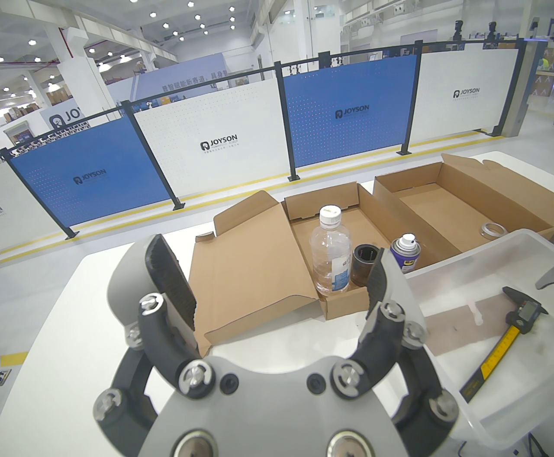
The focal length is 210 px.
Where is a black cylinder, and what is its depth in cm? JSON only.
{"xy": [363, 269], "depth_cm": 36.5}
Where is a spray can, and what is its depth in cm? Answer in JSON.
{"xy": [404, 255], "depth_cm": 32.5}
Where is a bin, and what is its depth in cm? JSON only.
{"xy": [475, 251], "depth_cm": 30.3}
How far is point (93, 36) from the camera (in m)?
2.62
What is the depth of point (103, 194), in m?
2.32
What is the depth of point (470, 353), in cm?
28.2
